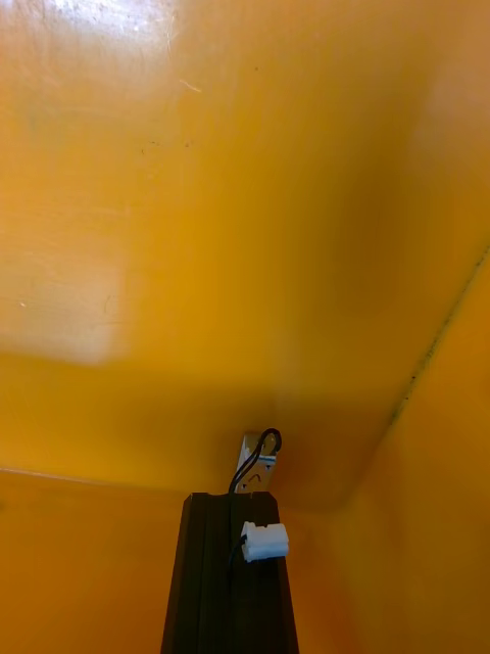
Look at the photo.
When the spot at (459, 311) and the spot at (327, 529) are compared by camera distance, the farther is the spot at (327, 529).
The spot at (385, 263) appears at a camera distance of 107 mm.
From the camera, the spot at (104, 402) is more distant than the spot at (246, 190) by 30 mm.
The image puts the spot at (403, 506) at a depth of 124 mm.
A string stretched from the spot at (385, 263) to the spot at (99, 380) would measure 90 mm.
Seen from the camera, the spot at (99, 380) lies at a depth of 122 mm.
